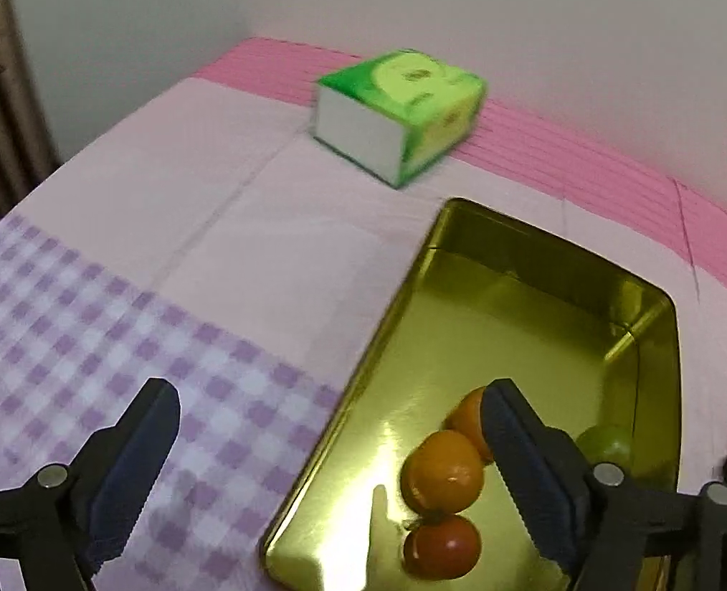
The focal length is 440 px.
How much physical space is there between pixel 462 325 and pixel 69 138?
3.432 ft

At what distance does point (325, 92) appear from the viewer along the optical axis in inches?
12.96

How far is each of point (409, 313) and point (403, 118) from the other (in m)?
0.142

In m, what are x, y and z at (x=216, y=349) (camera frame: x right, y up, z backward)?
(-0.081, -0.031, -0.237)

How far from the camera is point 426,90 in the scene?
1.072 feet

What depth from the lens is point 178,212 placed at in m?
0.297

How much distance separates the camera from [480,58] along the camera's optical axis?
0.439 metres

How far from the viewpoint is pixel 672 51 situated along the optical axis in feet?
1.090

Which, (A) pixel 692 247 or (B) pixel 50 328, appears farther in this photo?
(A) pixel 692 247

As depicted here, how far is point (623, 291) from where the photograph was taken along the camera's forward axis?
0.264 m

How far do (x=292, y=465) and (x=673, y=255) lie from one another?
38.0 centimetres

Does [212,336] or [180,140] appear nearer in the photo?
[212,336]

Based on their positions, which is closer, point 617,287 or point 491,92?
point 617,287

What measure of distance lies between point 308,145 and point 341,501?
0.285 meters

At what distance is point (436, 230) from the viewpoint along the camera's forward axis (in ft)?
0.920

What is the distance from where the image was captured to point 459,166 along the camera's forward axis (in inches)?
14.89

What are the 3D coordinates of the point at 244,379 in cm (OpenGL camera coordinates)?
(-6.3, -4.6, -22.9)

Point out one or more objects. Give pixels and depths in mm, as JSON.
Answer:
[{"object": "tomato", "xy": [439, 547], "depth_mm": 168}, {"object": "gold tray", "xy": [375, 345], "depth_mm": 198}, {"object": "green tissue box", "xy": [400, 110], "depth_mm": 304}, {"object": "tabletop", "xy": [161, 237], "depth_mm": 281}, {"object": "green fruit", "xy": [604, 442], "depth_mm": 199}]
